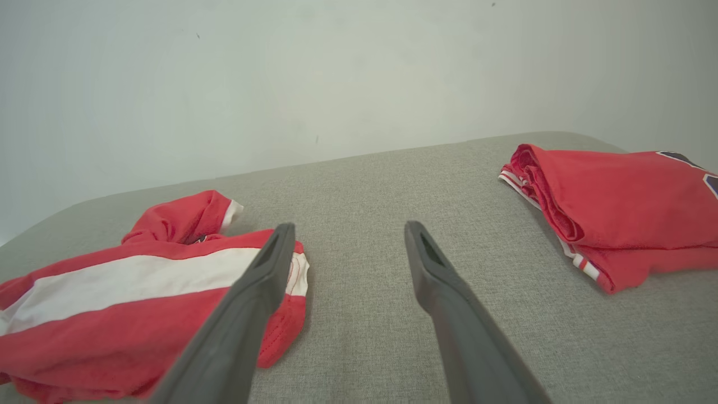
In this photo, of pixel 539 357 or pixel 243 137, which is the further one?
pixel 243 137

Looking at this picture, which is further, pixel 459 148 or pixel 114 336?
pixel 459 148

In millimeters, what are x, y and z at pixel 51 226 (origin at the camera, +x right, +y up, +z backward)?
(-508, -6, -427)

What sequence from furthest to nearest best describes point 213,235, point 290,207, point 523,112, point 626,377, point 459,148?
point 523,112 → point 459,148 → point 290,207 → point 213,235 → point 626,377

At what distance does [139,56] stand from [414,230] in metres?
0.751

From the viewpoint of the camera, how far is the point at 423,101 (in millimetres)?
585

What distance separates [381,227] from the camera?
0.900 feet

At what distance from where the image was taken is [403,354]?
0.582ft

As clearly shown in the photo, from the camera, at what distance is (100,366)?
16.8 cm

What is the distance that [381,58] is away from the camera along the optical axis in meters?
0.546

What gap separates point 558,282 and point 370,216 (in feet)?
0.562

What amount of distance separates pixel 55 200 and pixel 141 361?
937 mm

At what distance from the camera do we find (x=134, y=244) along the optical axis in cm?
20.5

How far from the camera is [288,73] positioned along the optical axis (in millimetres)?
566

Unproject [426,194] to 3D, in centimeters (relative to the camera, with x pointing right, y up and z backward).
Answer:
(7.6, 3.2, -31.1)

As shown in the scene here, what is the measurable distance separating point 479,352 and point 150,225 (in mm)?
264

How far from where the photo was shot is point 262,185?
41.4 centimetres

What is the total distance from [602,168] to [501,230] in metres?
0.109

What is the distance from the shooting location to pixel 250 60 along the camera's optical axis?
1.825 ft

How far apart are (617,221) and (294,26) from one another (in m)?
0.593

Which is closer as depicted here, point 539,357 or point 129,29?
point 539,357

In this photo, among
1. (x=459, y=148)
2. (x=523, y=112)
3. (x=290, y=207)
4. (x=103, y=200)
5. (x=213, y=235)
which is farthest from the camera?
(x=523, y=112)

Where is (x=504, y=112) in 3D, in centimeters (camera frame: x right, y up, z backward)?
(31.2, 23.9, -58.8)
